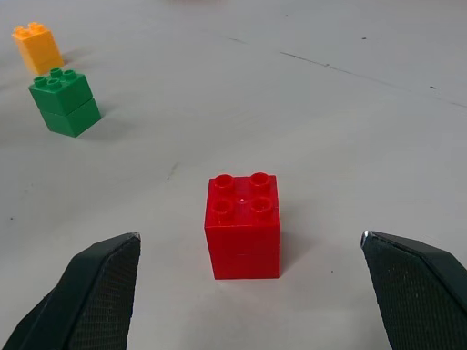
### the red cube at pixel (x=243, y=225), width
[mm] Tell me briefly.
29 mm wide.

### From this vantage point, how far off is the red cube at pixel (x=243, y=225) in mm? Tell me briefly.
Roughly 140 mm.

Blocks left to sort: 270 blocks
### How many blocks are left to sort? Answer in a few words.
270 blocks

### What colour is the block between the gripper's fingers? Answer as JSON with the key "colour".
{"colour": "red"}

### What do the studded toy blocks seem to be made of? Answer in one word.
Plastic

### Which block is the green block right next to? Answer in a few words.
The orange-yellow block

